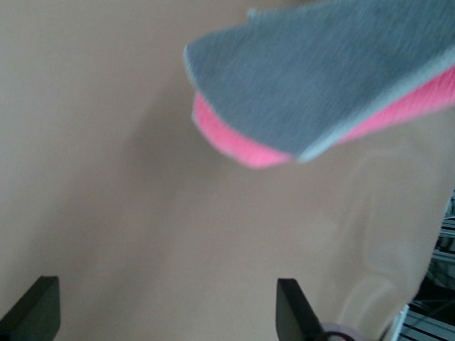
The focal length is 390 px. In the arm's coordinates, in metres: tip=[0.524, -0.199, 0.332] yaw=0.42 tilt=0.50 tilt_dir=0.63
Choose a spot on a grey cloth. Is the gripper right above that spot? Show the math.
Grey cloth: pixel (294, 76)
Going straight down, the gripper lands at: (54, 199)
Error right in the picture ≈ 0.108 m
Error up in the picture ≈ 0.105 m
Picture right, in the arm's axes = (cos(yaw), sin(yaw)) = (cos(0.42), sin(0.42)) = (0.913, 0.408)
Picture up, in the arm's axes = (-sin(yaw), cos(yaw)) = (-0.408, 0.913)
Move = error right × picture right + error up × picture up = 0.108 × (0.913, 0.408) + 0.105 × (-0.408, 0.913) = (0.056, 0.140) m
Target = tip + move = (0.524, -0.199) + (0.056, 0.140) = (0.580, -0.059) m
Length of the move = √(0.056² + 0.140²) = 0.151 m
Lined up (within 0.02 m)? 0.151 ≥ 0.02, so no
